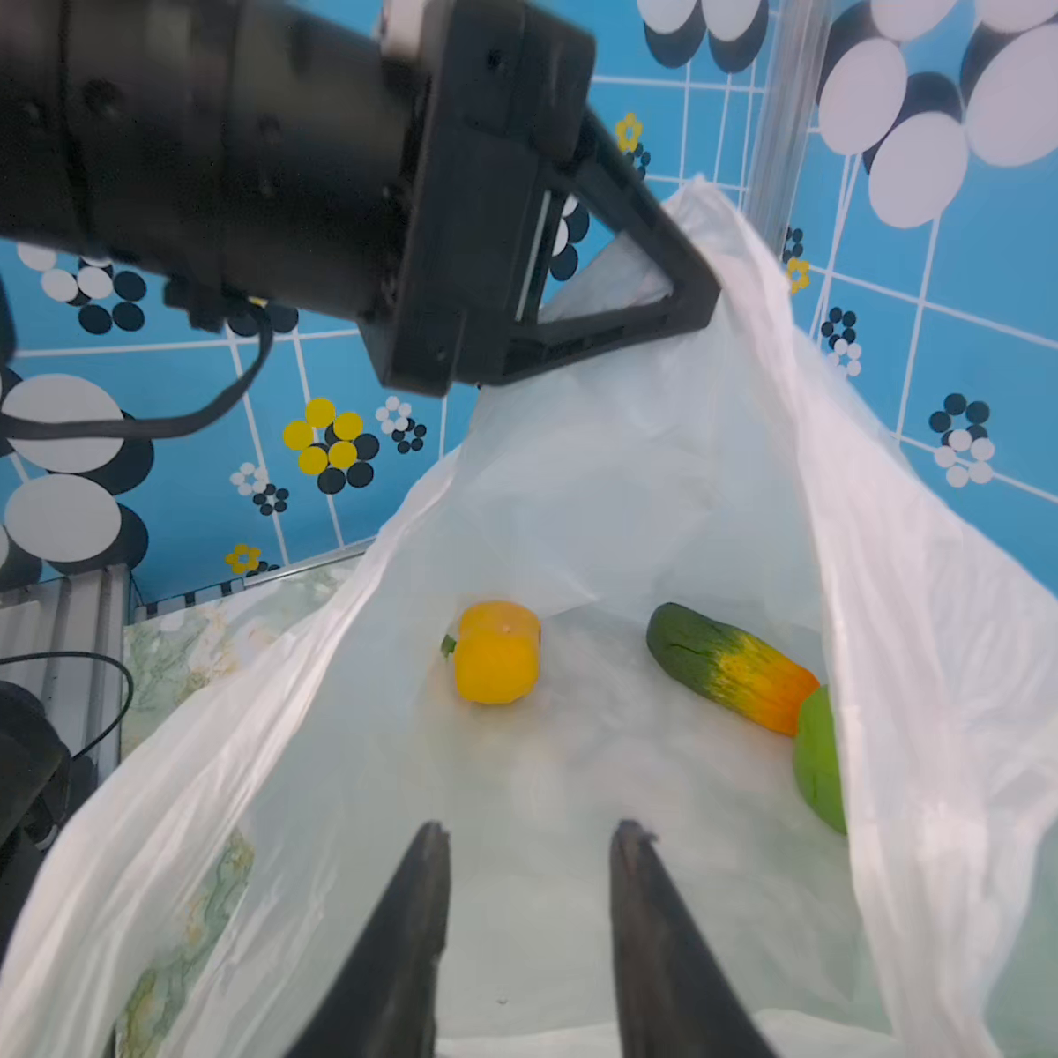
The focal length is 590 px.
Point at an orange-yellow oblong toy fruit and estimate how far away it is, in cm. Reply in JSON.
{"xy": [495, 651], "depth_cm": 39.3}
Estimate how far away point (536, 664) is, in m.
0.409
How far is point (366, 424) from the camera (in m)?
0.589
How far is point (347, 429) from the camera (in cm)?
58.3
